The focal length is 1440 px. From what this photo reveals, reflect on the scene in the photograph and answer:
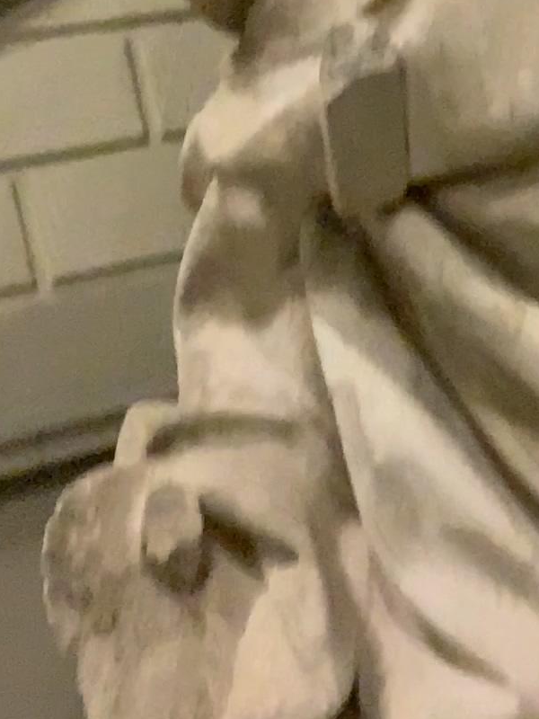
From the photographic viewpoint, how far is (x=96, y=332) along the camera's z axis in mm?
3475

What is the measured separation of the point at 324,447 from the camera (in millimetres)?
2047

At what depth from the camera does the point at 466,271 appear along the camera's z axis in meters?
1.79

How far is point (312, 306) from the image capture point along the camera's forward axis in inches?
83.6

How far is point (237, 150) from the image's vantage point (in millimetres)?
1862

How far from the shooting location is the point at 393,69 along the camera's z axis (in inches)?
65.6

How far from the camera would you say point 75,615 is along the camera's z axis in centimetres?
206

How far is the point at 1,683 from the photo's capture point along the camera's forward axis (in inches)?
121

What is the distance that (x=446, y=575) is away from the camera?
6.28 feet
